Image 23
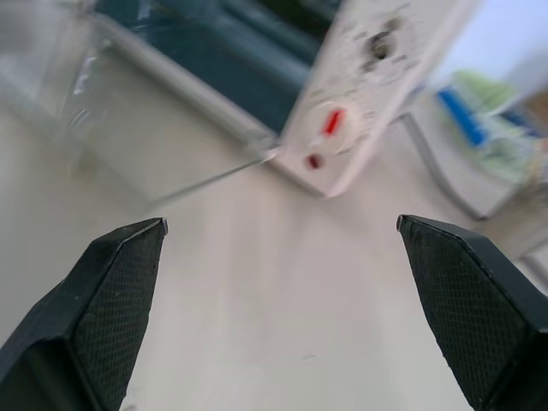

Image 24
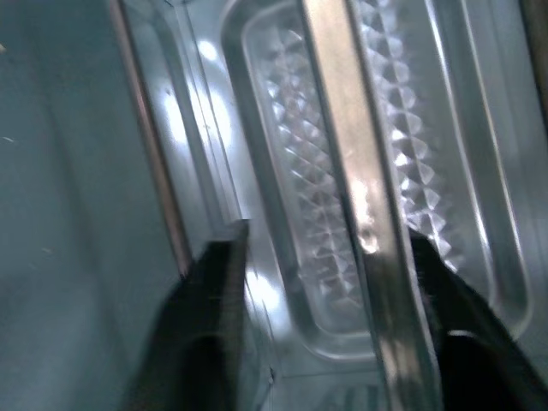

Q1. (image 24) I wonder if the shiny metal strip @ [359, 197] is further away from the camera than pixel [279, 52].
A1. Nope.

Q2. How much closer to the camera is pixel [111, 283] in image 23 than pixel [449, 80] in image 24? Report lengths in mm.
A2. 113

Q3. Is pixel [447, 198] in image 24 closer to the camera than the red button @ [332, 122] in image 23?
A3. Yep.

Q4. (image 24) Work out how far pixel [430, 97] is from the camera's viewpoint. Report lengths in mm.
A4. 181

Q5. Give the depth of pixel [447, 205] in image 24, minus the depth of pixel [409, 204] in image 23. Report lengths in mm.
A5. -168

